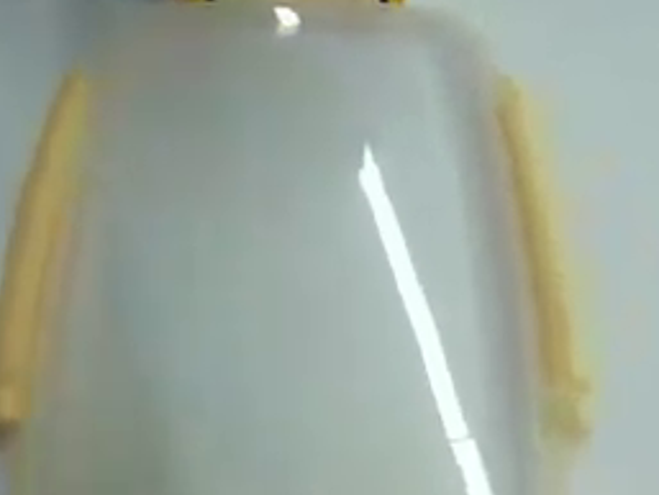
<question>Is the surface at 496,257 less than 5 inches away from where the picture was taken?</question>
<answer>No</answer>
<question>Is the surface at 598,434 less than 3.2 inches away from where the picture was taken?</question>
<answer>No</answer>
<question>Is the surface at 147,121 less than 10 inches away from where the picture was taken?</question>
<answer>Yes</answer>
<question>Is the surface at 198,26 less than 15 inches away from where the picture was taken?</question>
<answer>Yes</answer>
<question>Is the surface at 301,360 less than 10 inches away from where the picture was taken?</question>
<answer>Yes</answer>
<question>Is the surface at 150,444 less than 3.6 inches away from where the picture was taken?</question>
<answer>No</answer>
